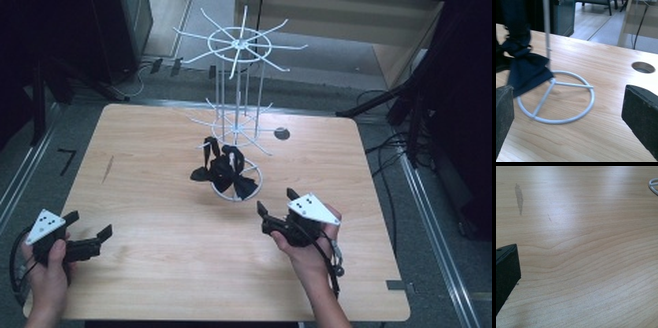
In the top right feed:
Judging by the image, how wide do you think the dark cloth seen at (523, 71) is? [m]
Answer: 0.058 metres, roughly.
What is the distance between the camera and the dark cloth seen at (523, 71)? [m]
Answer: The depth is 0.206 metres.
